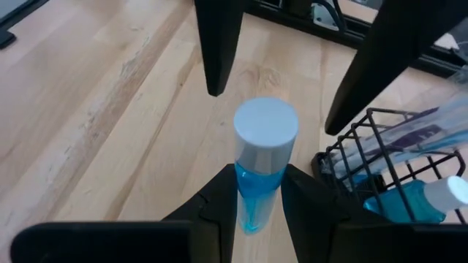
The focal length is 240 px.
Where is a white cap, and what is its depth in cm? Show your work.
Location: (265, 117)
Edges: (265, 97), (265, 174)
Size in pixels = 174 - 97 = 77 px
Actual size ~ 2.7 cm
Depth = focal length * actual size / size in pixels = 240 * 2.7 / 77 = 8.4 cm
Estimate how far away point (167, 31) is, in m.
0.356
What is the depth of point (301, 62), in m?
0.379
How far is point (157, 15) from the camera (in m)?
0.371
